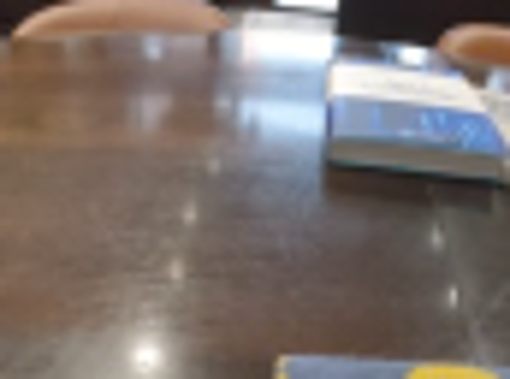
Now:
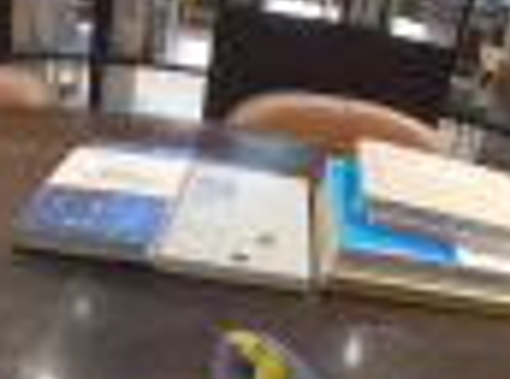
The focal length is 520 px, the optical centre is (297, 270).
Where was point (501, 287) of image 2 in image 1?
out of view
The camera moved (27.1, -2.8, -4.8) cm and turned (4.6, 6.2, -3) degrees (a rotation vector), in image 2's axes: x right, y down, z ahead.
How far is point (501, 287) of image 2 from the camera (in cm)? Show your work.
Match in image 1: out of view, so can't triangulate
Estimated depth ≈ 51.6 cm
